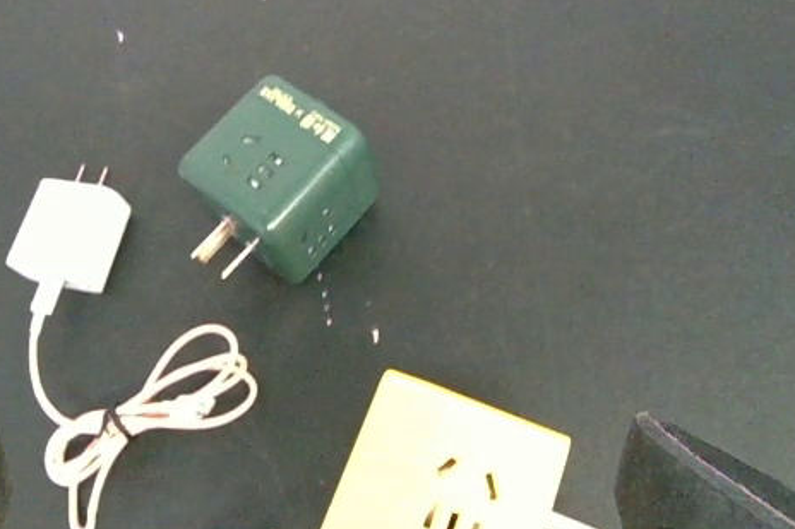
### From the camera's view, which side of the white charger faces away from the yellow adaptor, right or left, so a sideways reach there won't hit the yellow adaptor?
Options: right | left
left

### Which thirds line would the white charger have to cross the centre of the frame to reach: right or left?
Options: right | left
right

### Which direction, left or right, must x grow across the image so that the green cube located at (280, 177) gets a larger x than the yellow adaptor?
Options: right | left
left

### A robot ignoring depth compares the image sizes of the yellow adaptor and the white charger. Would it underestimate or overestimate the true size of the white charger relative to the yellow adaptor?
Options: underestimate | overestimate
underestimate

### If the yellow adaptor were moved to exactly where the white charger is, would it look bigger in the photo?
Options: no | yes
no

